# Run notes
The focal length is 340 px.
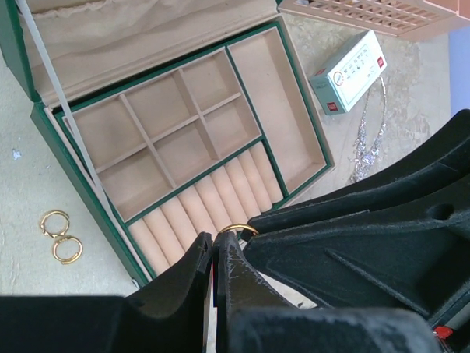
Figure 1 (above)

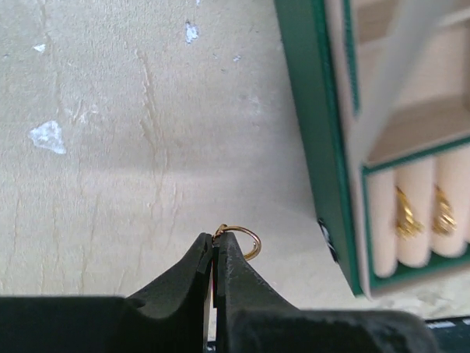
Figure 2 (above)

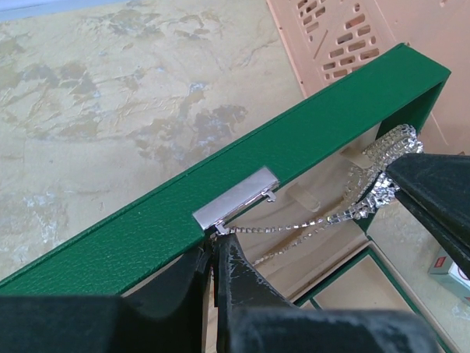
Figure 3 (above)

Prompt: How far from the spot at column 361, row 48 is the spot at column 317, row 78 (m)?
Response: 0.086

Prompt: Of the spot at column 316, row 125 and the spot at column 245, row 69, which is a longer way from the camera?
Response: spot at column 245, row 69

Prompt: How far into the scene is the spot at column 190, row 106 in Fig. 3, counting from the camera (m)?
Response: 0.374

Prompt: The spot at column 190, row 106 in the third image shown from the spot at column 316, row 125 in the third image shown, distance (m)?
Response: 0.252

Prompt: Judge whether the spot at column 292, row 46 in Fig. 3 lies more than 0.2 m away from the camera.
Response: yes

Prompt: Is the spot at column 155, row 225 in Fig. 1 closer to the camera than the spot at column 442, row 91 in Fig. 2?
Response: no

